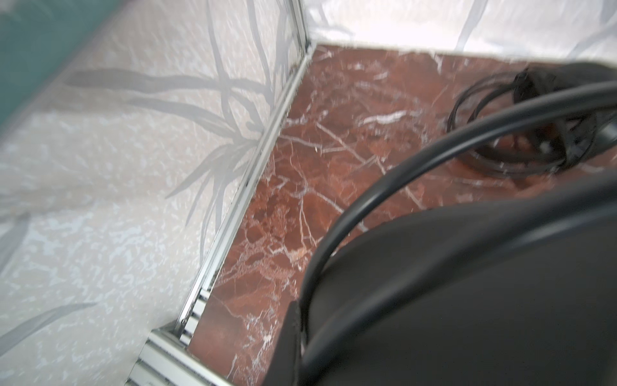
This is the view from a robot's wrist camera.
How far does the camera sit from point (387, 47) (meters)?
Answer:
0.526
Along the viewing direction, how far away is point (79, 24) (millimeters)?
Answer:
149
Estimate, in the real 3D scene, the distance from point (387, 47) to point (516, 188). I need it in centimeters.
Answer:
39.6
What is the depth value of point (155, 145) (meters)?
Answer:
0.324
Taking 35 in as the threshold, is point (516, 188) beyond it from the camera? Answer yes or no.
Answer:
No.
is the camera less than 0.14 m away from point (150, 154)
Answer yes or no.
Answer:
No.
